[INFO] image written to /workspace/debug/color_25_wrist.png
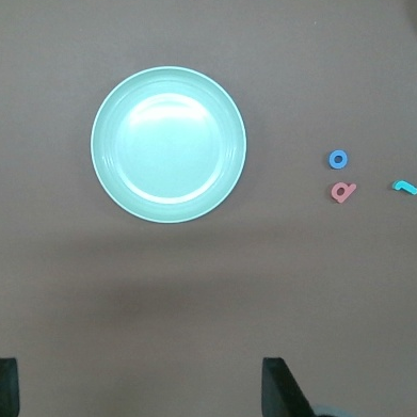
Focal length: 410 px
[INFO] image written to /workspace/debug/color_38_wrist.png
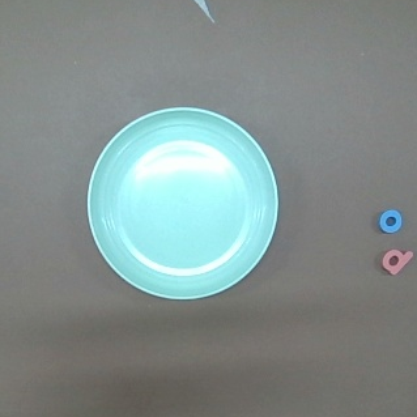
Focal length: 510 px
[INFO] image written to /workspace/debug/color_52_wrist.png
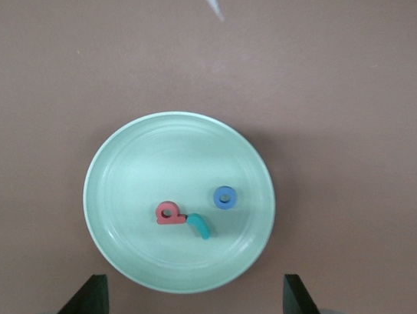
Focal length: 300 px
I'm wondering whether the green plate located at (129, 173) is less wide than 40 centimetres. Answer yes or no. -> yes
